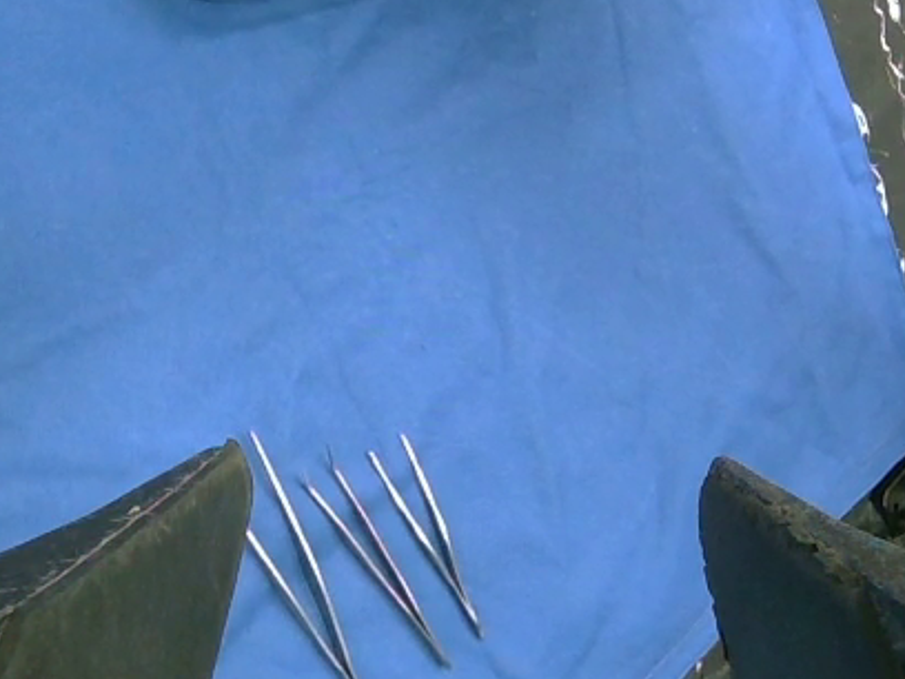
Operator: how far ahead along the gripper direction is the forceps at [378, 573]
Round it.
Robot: about 3 in
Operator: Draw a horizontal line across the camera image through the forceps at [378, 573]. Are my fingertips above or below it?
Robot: above
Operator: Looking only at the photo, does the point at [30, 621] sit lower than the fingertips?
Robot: yes
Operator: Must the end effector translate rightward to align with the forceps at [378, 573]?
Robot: no
